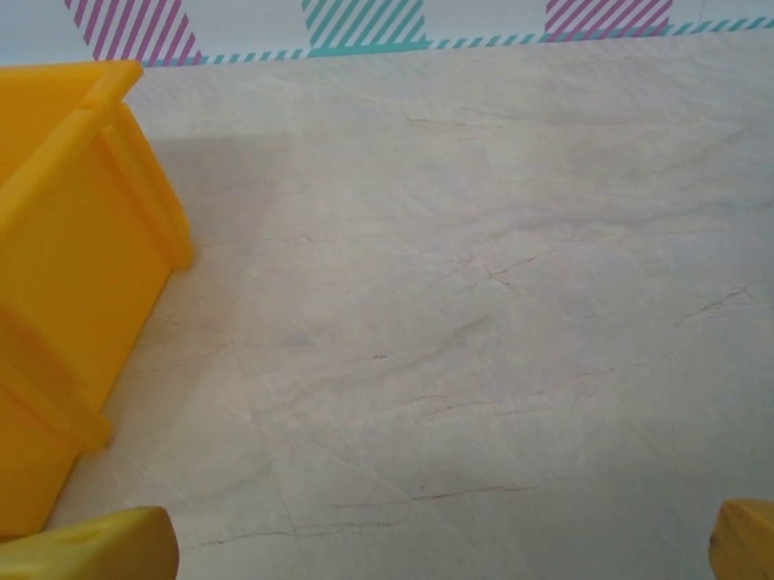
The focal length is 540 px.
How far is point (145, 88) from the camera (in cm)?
36.6
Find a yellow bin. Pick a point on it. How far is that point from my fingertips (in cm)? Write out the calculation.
Where the fingertips would meet: pixel (442, 533), depth: about 9.3 cm
Yellow bin: pixel (92, 221), depth: about 18.2 cm
Ahead = object depth - fingertip depth = 18.2 - 9.3 = 8.9 cm
Right of the fingertips: about -11.7 cm
Down from the fingertips: about -7.2 cm
Straight-line distance = sqrt(ahead^2 + right^2 + down^2) = sqrt(8.9^2 + (-11.7)^2 + (-7.2)^2) = 16.4 cm
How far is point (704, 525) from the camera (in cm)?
15.4
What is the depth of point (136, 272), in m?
0.210
